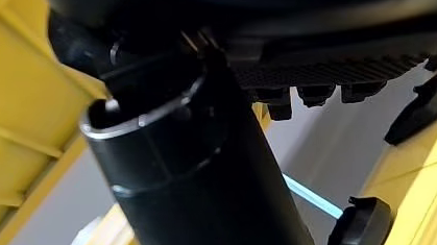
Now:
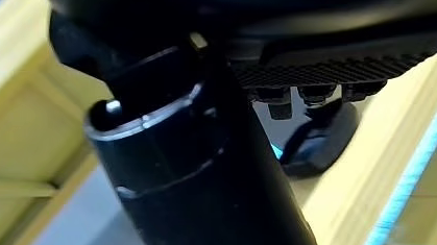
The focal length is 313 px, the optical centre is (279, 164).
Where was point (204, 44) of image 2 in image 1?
on the gripper
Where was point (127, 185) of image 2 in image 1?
on the gripper
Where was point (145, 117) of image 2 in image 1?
on the gripper
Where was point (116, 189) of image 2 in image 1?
on the gripper
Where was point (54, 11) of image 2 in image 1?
on the gripper
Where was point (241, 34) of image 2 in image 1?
on the gripper
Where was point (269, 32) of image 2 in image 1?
on the gripper
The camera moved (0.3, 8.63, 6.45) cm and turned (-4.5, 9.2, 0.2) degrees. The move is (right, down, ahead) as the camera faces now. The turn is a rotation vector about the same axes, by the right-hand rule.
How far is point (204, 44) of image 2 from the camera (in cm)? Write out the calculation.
Match in image 1: it moves with the camera, so can't triangulate
Depth by eye ≈ 5.3 cm
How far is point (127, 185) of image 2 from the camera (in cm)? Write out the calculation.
Match in image 1: it moves with the camera, so can't triangulate
Depth by eye ≈ 5.3 cm
